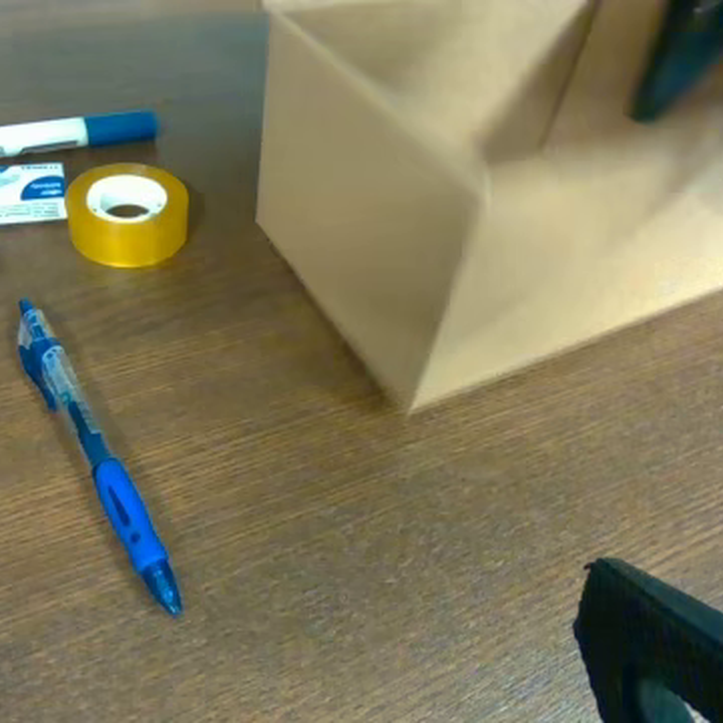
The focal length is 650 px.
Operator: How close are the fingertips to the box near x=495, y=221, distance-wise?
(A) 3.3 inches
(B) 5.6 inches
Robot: (B)
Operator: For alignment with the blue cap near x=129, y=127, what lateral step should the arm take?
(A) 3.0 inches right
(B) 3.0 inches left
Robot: (B)
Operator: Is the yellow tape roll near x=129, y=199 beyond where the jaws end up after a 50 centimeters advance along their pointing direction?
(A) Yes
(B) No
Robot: (B)
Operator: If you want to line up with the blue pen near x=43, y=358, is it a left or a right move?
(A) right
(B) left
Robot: (B)
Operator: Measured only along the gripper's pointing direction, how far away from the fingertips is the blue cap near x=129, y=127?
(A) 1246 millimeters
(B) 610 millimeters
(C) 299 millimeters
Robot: (C)
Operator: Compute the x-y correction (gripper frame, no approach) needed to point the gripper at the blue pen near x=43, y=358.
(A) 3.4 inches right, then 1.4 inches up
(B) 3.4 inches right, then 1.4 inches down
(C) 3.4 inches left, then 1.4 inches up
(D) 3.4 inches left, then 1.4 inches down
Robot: (D)
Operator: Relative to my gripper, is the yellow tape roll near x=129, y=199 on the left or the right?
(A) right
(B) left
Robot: (B)
